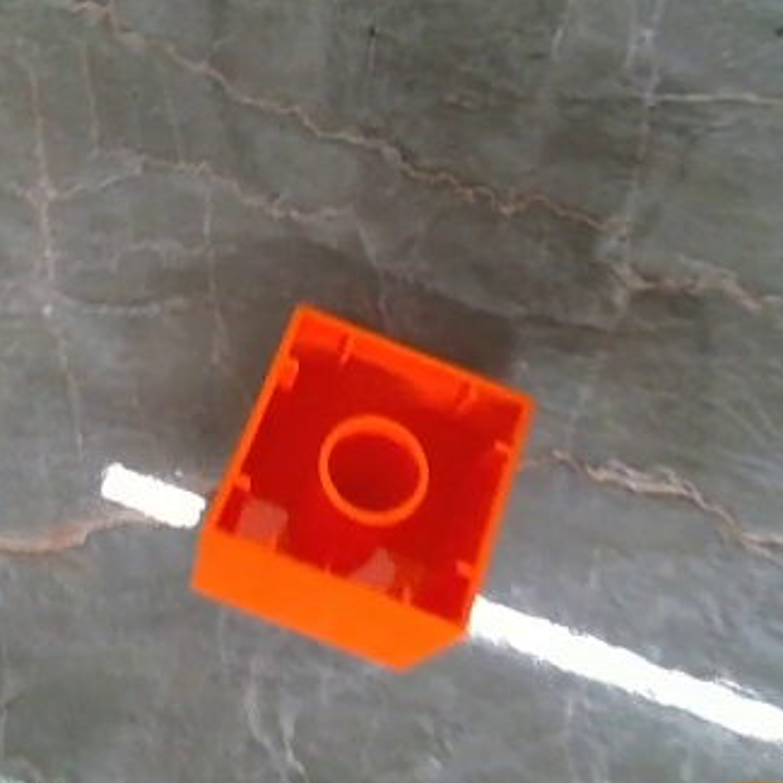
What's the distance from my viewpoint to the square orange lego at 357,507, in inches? 4.6 in
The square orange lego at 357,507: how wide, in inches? 1.2 in
